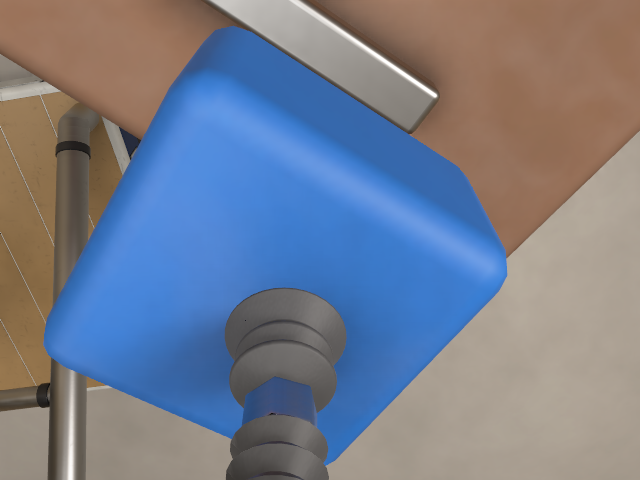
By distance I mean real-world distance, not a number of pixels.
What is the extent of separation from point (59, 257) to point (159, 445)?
3.252 ft

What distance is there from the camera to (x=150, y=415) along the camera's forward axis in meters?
1.700

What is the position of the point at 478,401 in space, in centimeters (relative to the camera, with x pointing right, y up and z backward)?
(44.0, -44.9, -167.7)

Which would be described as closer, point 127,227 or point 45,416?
point 127,227

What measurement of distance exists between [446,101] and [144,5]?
0.210m

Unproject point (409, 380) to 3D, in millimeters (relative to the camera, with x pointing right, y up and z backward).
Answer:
(20, -31, -133)

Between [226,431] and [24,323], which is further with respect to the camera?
[24,323]

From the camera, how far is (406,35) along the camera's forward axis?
39.6 centimetres

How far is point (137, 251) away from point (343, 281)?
0.129 feet

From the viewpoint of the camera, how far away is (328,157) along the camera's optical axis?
0.351 ft

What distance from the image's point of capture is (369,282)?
0.117 m

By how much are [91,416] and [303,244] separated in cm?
178.3

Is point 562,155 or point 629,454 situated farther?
point 629,454

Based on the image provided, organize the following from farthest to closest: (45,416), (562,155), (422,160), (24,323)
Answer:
(45,416) > (24,323) > (562,155) > (422,160)

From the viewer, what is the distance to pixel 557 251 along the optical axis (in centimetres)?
142.6

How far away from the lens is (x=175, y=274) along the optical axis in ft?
0.380

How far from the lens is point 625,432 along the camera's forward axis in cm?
174.3

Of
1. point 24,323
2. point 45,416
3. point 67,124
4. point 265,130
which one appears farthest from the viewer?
point 45,416

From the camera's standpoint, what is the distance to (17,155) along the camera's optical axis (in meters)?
1.145

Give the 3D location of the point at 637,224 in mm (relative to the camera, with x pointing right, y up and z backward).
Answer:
(731, 36, -1389)

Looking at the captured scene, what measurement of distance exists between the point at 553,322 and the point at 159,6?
4.563 ft

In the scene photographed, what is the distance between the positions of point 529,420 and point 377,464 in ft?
1.515

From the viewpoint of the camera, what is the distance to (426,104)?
1.289ft
